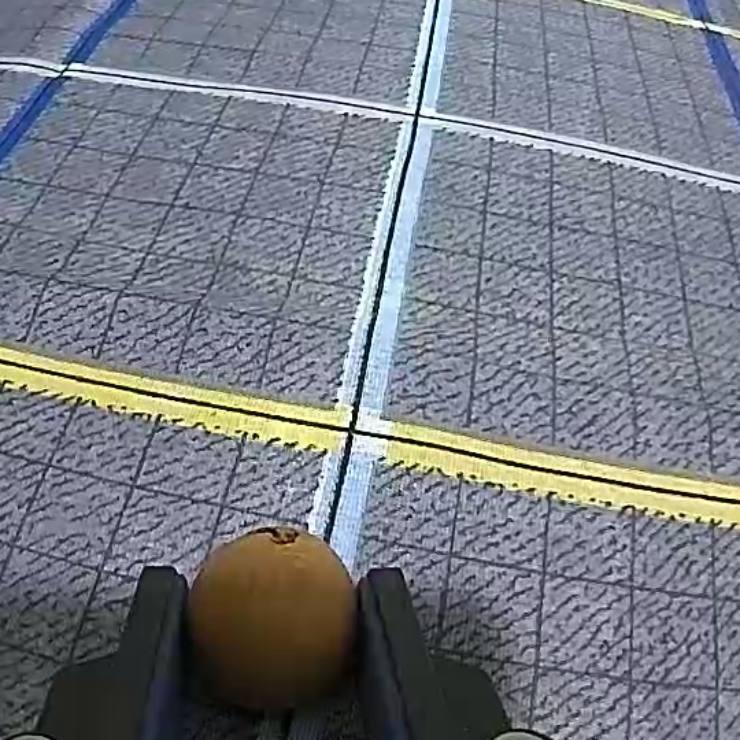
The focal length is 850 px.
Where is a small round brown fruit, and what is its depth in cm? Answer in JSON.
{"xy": [269, 596], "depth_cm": 10.8}
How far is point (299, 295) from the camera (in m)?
0.17
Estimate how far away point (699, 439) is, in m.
0.15
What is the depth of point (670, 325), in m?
0.17
